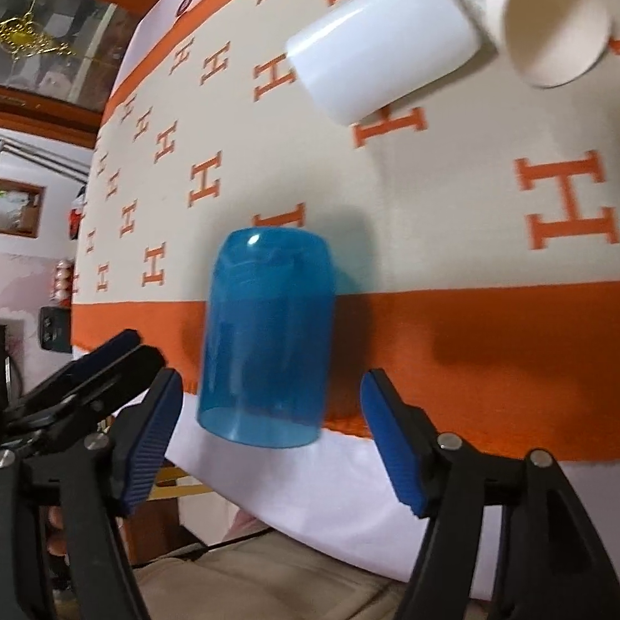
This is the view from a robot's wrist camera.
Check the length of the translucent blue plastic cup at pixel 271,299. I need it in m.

0.100 m

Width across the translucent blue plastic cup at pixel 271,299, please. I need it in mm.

59 mm

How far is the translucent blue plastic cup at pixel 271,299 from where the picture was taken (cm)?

14.8 cm

